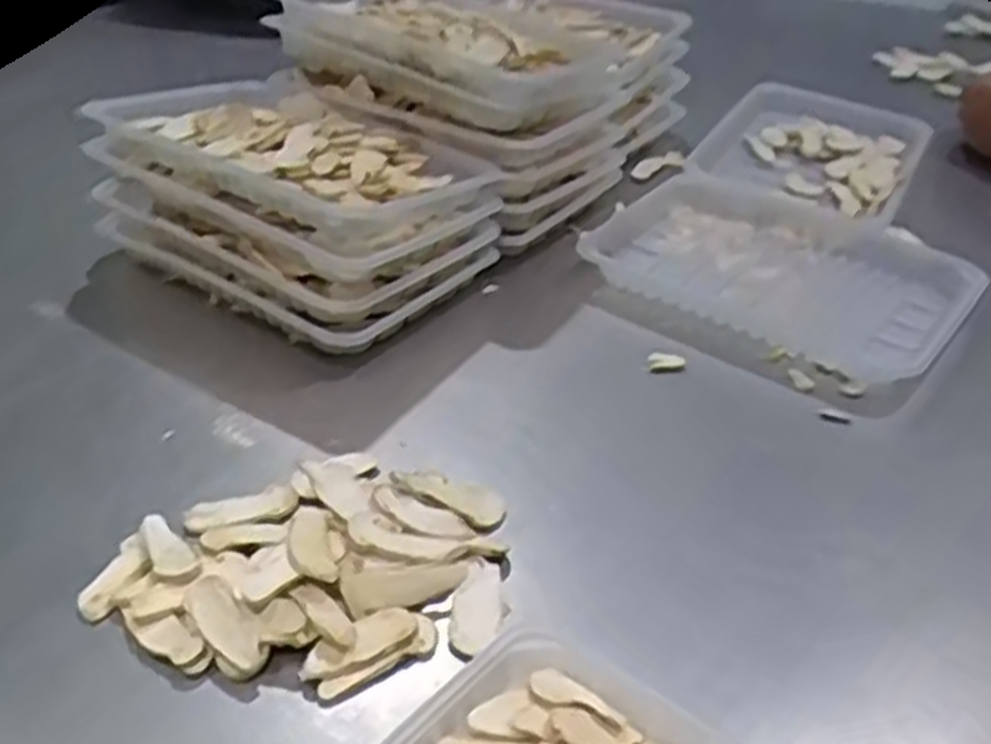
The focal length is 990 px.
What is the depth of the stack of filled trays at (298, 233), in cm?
65.3
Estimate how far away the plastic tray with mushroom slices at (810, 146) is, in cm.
84.8
